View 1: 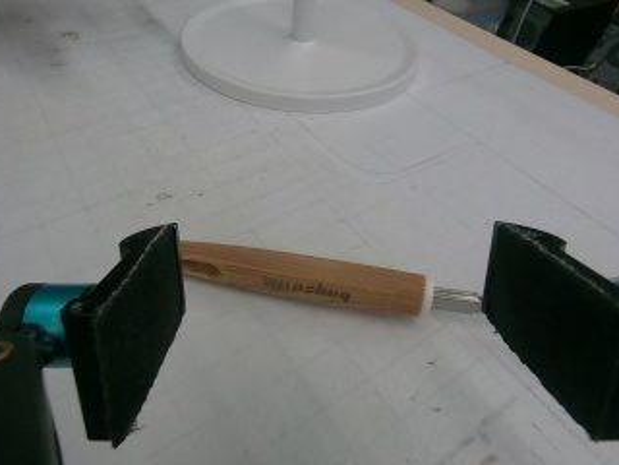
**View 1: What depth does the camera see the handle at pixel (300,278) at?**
7.2 inches

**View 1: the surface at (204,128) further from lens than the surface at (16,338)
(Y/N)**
Y

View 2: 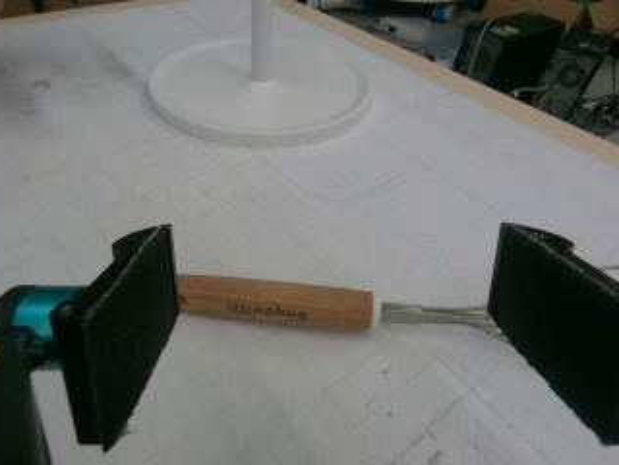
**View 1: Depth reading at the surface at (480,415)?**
6.4 inches

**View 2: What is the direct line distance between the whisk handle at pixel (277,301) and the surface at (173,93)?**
9.6 inches

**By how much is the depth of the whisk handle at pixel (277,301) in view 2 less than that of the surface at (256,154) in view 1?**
2.6 inches

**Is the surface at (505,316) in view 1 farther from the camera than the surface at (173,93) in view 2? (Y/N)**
N

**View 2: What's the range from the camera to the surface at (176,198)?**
10.7 inches

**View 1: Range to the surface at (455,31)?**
17.0 inches

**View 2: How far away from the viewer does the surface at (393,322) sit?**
8.3 inches

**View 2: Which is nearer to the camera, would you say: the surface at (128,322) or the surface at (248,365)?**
the surface at (128,322)

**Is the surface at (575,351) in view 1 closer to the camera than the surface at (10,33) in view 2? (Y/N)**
Y

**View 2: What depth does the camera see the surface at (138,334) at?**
3.0 inches

